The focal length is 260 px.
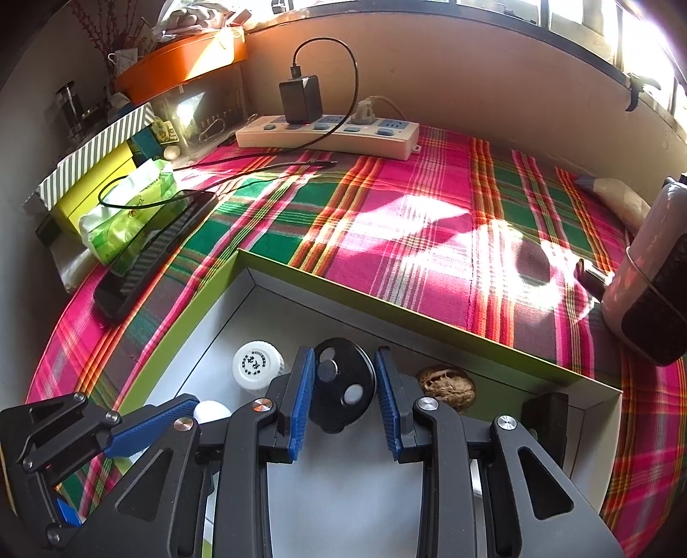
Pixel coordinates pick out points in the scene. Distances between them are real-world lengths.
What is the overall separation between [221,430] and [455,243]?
0.186 metres

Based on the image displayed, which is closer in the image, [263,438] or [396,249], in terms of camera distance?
[263,438]

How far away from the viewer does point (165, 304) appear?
0.173 metres

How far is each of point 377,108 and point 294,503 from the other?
0.412 metres

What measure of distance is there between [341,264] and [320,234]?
3.5 cm

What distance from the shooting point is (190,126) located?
33.9cm

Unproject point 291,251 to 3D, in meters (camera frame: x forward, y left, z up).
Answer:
(0.190, 0.036, 0.027)

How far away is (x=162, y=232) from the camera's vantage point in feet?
0.719

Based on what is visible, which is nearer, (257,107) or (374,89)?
(374,89)

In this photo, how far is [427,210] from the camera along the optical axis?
202 millimetres

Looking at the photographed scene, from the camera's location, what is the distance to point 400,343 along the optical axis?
5.40 inches

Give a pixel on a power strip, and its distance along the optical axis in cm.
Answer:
(379, 144), 25.9 cm

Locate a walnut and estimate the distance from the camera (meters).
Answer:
(446, 384), 0.101 meters

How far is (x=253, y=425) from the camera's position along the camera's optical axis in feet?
0.224

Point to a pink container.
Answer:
[644, 283]

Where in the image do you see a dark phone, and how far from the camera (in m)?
[155, 253], 0.200 m

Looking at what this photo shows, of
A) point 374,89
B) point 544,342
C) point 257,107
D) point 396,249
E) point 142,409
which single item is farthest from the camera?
point 257,107

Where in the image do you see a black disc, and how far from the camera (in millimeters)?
[343,386], 107 millimeters

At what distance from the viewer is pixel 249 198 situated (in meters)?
0.241

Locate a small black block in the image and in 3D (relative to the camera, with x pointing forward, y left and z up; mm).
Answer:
(545, 412), at (84, -94, -57)

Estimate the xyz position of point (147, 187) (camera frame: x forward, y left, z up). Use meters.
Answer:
(0.221, 0.216, 0.112)

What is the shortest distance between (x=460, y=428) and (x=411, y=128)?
0.310 metres

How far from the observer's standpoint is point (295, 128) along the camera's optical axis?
11.53 inches
